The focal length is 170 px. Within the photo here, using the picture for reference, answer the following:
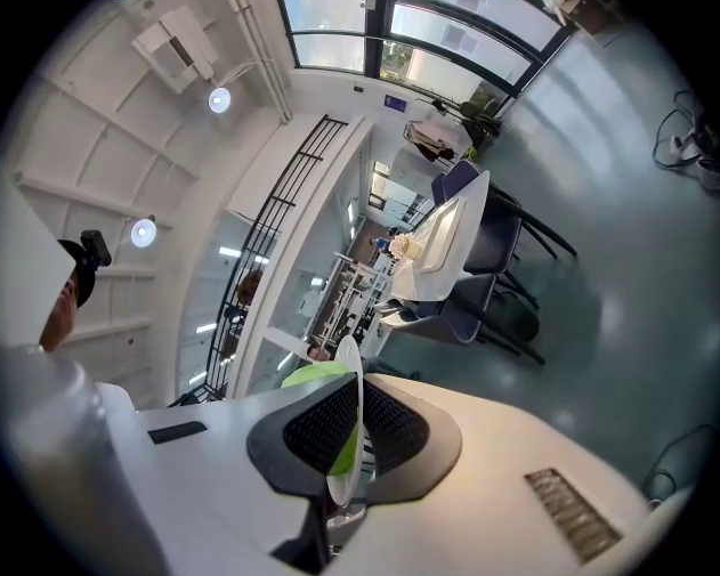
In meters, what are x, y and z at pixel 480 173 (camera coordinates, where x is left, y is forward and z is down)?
(-0.567, 0.625, -0.539)

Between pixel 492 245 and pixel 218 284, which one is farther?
pixel 218 284

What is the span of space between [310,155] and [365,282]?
10.436ft

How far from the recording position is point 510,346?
73.7 centimetres

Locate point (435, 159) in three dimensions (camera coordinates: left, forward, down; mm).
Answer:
(-1579, 2972, -2724)

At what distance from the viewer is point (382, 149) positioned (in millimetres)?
3883

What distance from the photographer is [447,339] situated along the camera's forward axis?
71.2 cm

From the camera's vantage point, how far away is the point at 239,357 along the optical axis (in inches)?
125.27

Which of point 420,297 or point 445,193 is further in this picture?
point 445,193

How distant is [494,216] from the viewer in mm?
783

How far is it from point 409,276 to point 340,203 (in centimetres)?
420.1

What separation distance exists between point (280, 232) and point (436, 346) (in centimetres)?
359.1

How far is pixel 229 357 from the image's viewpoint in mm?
3515

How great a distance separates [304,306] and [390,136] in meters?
4.39

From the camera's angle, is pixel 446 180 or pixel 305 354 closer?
pixel 446 180

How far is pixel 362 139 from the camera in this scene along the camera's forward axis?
3132 millimetres

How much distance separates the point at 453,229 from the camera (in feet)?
2.21

